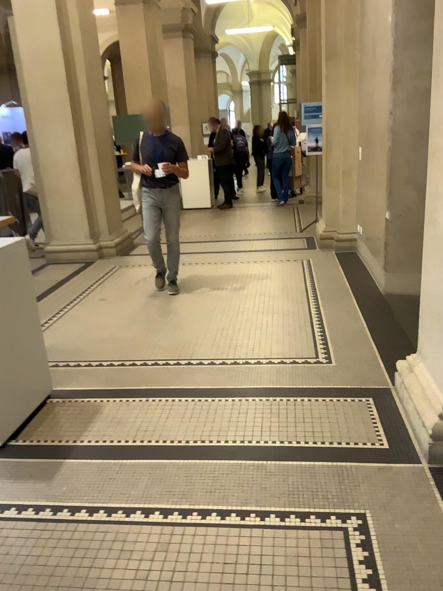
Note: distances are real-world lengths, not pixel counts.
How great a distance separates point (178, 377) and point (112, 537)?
138cm

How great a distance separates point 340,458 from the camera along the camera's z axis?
7.84 feet

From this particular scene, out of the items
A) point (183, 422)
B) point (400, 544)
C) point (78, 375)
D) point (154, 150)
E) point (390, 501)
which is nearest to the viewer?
point (400, 544)

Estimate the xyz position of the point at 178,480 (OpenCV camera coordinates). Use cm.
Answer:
(-19, 84, 231)

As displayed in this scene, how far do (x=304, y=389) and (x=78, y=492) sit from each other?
4.64 ft

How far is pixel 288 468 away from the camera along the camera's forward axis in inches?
92.5

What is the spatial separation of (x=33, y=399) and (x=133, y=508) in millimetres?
1137

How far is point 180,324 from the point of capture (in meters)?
4.17

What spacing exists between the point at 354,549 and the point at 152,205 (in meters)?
3.68

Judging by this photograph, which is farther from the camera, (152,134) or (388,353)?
(152,134)

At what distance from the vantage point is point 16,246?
2.85m

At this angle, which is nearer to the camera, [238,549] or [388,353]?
[238,549]

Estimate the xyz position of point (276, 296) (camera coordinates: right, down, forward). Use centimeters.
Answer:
(51, 1, 470)

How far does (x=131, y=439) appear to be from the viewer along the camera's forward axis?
265 centimetres

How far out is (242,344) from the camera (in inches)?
147

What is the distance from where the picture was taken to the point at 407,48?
406cm

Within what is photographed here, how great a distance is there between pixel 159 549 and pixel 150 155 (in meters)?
3.63

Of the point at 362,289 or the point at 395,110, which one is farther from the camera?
the point at 362,289

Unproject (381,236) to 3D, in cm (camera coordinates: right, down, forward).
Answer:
(147, -54, 468)

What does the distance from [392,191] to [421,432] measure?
2.60m

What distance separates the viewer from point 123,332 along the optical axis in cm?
411

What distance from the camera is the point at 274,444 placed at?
8.32 ft

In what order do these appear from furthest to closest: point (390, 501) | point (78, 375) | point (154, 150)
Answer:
point (154, 150) > point (78, 375) > point (390, 501)
